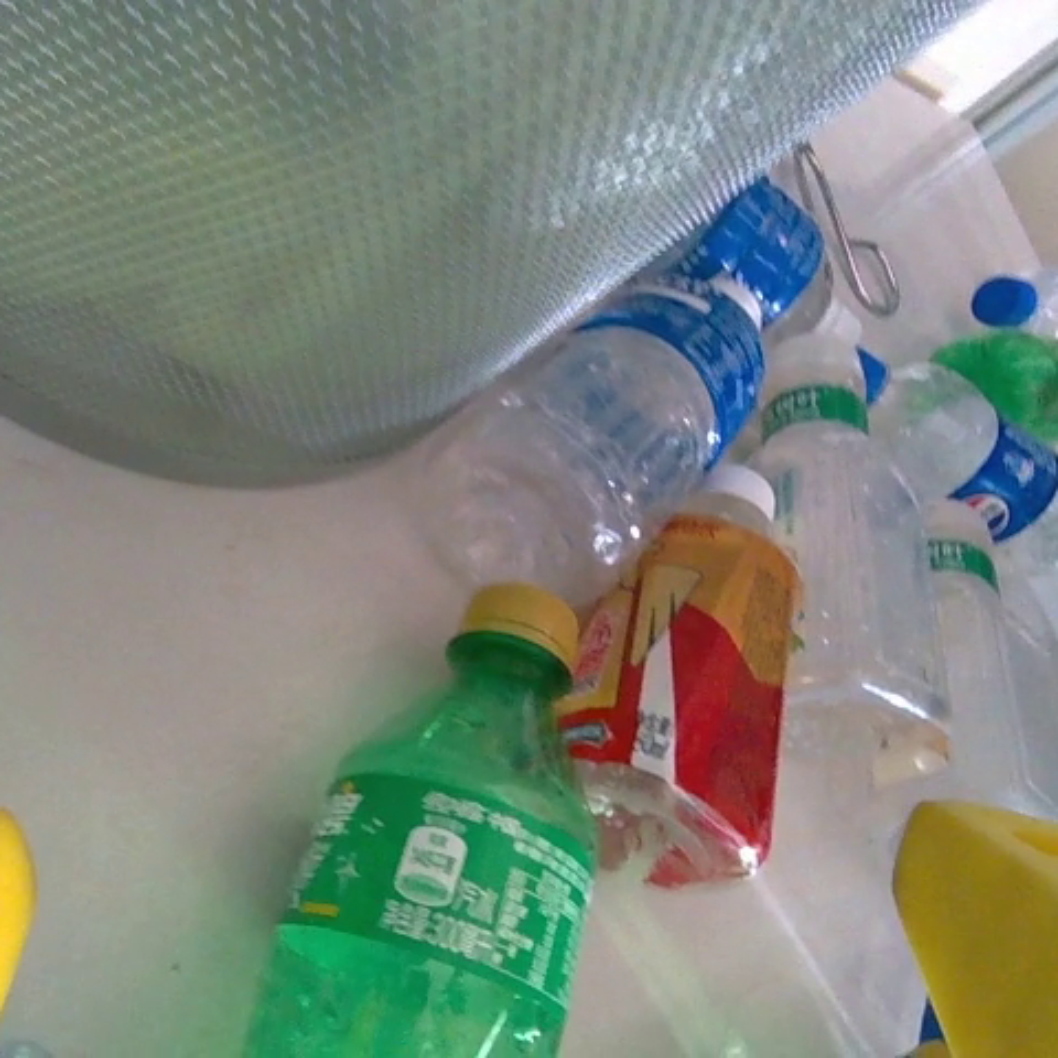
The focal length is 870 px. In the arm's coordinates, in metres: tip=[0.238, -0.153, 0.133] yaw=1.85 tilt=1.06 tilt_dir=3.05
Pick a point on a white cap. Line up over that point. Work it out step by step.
White cap: pixel (732, 479)
Where the gripper would land: (161, 922)
Gap right in the picture: about 0.149 m
Gap up in the picture: about 0.133 m
Picture right, in the arm's axes = (cos(yaw), sin(yaw)) = (cos(1.85), sin(1.85)) = (-0.276, 0.961)
Picture up, in the arm's axes = (-sin(yaw), cos(yaw)) = (-0.961, -0.276)
Move = gap right * picture right + gap up * picture up = 0.149 * (-0.276, 0.961) + 0.133 * (-0.961, -0.276) = (-0.169, 0.106) m
Target = tip + move = (0.238, -0.153) + (-0.169, 0.106) = (0.069, -0.047) m
Length of the move = sqrt((-0.169)^2 + 0.106^2) = 0.199 m
Lined up before the move (within 0.02 m)? 0.199 >= 0.02, so no
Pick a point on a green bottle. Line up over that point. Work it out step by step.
Green bottle: pixel (441, 887)
Where the gripper would land: (161, 922)
Gap right in the picture: about 0.036 m
Gap up in the picture: about 0.004 m
Picture right, in the arm's axes = (cos(yaw), sin(yaw)) = (cos(1.85), sin(1.85)) = (-0.276, 0.961)
Picture up, in the arm's axes = (-sin(yaw), cos(yaw)) = (-0.961, -0.276)
Move = gap right * picture right + gap up * picture up = 0.036 * (-0.276, 0.961) + 0.004 * (-0.961, -0.276) = (-0.014, 0.033) m
Target = tip + move = (0.238, -0.153) + (-0.014, 0.033) = (0.224, -0.120) m
Length of the move = sqrt((-0.014)^2 + 0.033^2) = 0.036 m
Lined up before the move (within 0.02 m)? 0.036 >= 0.02, so no
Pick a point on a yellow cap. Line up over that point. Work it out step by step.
Yellow cap: pixel (521, 611)
Where the gripper would land: (161, 922)
Gap right in the picture: about 0.063 m
Gap up in the picture: about 0.068 m
Picture right, in the arm's axes = (cos(yaw), sin(yaw)) = (cos(1.85), sin(1.85)) = (-0.276, 0.961)
Picture up, in the arm's axes = (-sin(yaw), cos(yaw)) = (-0.961, -0.276)
Move = gap right * picture right + gap up * picture up = 0.063 * (-0.276, 0.961) + 0.068 * (-0.961, -0.276) = (-0.083, 0.042) m
Target = tip + move = (0.238, -0.153) + (-0.083, 0.042) = (0.155, -0.111) m
Length of the move = sqrt((-0.083)^2 + 0.042^2) = 0.093 m
Lined up before the move (within 0.02 m)? 0.093 >= 0.02, so no
